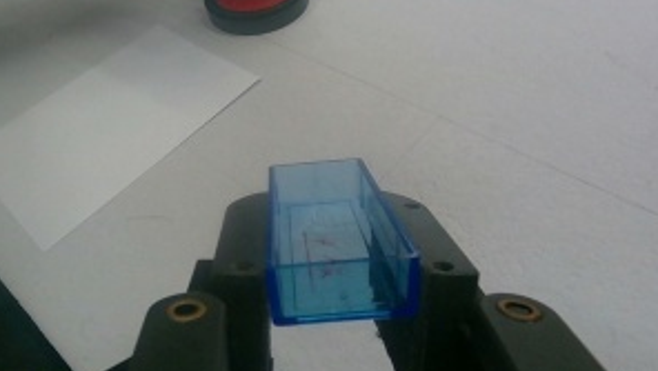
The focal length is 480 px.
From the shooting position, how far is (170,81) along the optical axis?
0.937 feet

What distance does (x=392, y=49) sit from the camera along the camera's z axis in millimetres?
286

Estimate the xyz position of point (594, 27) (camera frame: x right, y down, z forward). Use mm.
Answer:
(144, -86, 283)

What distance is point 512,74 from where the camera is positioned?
0.266m

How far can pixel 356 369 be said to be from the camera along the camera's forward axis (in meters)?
0.176

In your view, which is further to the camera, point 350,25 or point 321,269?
point 350,25

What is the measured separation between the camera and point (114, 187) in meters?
0.238

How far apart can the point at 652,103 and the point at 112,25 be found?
32.4 cm

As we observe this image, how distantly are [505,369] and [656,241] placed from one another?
17.3 cm

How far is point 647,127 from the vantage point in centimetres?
23.6

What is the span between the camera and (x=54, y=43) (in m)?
0.321

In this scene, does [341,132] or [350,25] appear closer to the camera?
[341,132]

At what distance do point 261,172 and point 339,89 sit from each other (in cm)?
6.8

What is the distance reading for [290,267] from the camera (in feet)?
0.259

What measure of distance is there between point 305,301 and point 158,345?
0.026m

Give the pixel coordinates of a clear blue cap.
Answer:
(341, 243)

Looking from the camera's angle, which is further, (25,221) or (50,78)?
(50,78)

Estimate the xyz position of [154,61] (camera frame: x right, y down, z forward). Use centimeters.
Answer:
(-11.1, -7.9, 29.9)
